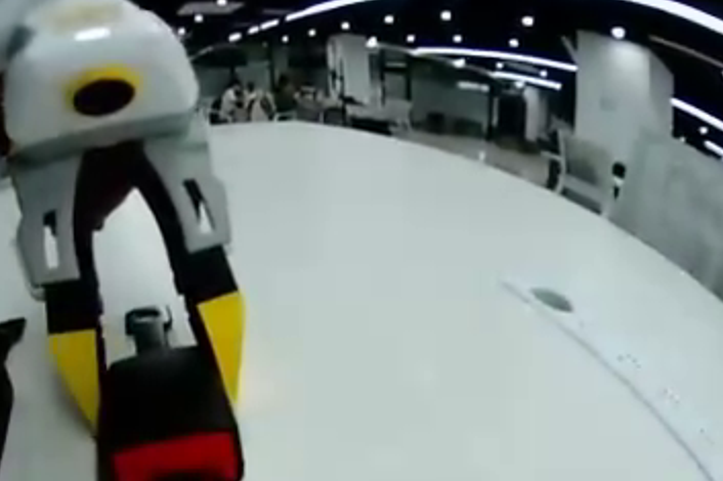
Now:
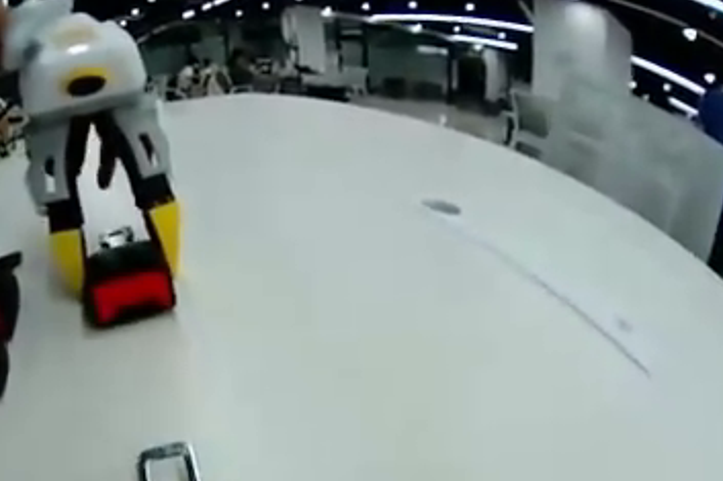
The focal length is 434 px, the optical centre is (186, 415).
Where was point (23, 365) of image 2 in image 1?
out of view
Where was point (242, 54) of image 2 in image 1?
[288, 81]
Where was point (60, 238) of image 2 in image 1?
[64, 342]
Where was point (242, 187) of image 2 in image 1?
[313, 245]
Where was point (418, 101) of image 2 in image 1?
[458, 137]
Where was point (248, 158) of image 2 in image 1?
[313, 203]
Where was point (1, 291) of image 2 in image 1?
out of view
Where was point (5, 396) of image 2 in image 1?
out of view
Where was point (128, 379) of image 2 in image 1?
out of view
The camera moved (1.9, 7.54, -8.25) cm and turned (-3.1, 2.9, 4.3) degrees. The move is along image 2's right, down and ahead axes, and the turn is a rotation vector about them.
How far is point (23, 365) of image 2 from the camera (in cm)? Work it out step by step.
Same point in image 1: out of view, so can't triangulate
Depth: about 23.8 cm
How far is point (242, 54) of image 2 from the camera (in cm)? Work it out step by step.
Same point in image 1: (288, 81)
Lens distortion: too large to triangulate
Depth: about 422.5 cm
